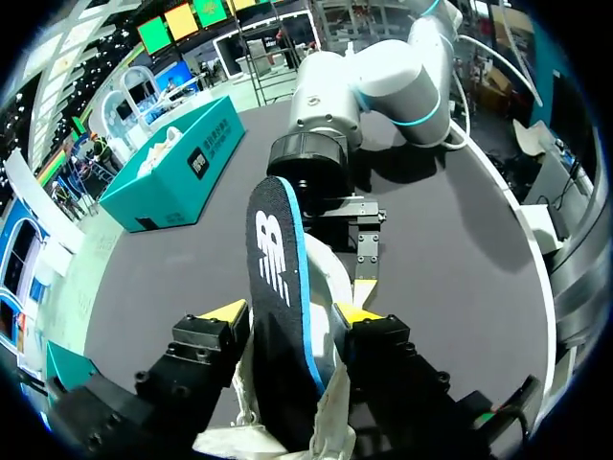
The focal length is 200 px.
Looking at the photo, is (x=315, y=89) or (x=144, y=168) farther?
(x=144, y=168)

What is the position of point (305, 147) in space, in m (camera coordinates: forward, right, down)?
(0.148, 0.004, -0.064)

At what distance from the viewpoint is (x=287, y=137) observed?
15.6cm

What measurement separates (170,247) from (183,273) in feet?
0.284

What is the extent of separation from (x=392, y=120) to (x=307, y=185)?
188 millimetres

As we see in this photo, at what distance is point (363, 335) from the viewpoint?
0.236 feet

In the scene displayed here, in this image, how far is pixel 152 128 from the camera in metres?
3.735

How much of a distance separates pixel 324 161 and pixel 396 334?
125 millimetres

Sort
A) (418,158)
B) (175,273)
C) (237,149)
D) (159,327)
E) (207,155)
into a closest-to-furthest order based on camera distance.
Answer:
(159,327) → (175,273) → (418,158) → (207,155) → (237,149)

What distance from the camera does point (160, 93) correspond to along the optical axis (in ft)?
12.017

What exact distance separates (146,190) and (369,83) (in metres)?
0.392

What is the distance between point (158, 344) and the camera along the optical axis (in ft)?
0.738

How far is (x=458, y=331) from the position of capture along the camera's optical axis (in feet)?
0.506

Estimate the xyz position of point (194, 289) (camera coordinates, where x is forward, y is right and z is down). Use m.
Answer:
(0.273, -0.161, 0.093)

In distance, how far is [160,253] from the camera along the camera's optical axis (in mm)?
343

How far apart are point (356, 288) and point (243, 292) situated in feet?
0.505

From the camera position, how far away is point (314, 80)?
0.219 m

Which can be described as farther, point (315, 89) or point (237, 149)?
point (237, 149)

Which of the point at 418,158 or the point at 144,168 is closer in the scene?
the point at 418,158

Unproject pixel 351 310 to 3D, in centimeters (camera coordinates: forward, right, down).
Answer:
(10.1, 2.8, 4.3)

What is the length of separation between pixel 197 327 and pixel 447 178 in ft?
1.306

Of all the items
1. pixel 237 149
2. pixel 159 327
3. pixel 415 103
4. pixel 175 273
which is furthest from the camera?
pixel 237 149

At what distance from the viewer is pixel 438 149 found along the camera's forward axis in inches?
13.19
